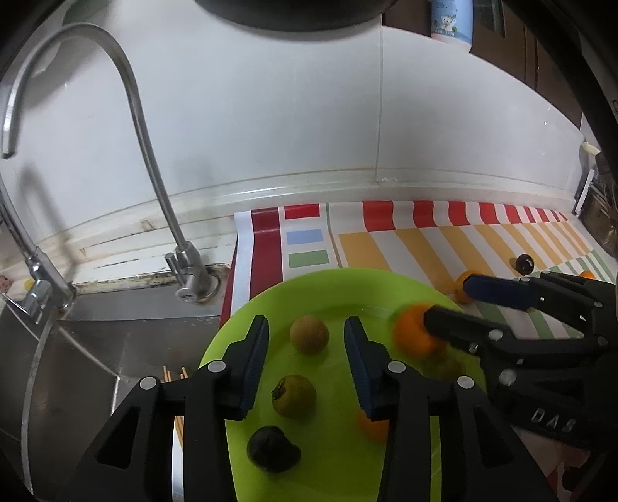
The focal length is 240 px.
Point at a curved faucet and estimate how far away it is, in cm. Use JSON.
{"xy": [155, 173], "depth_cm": 14.8}
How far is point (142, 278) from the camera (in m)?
0.250
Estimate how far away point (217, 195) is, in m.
0.266
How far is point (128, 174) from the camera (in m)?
0.224
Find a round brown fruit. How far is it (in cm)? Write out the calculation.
Position in the image: (309, 334)
Edges: (292, 344), (326, 327)
Size in the image = √((326 - 292)² + (344 - 327)²) = 38 px
Real size ≈ 2.7 cm
Depth = focal length · real size / size in the image = 240 · 2.7 / 38 = 17.1 cm
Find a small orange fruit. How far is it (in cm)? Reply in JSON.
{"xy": [371, 425], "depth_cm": 10.7}
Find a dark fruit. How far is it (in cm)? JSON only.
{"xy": [272, 448], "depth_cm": 9.7}
